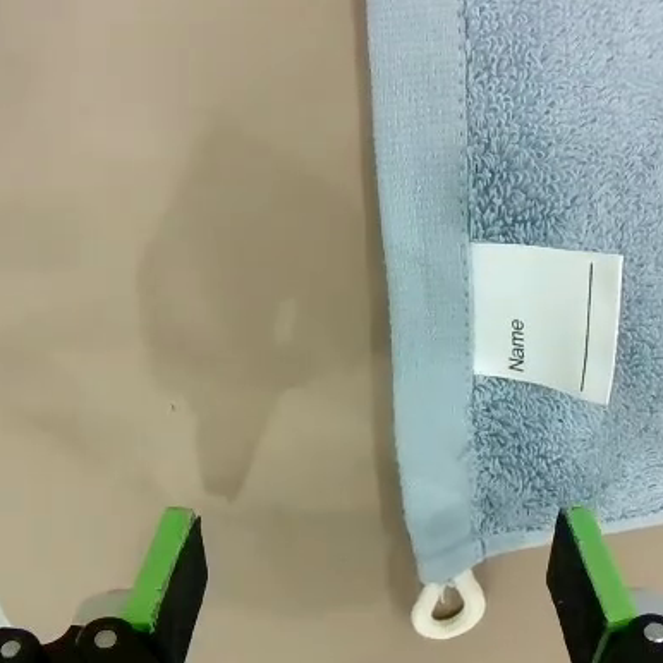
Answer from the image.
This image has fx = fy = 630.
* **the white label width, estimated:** 3.1 cm
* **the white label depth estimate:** 13.0 cm
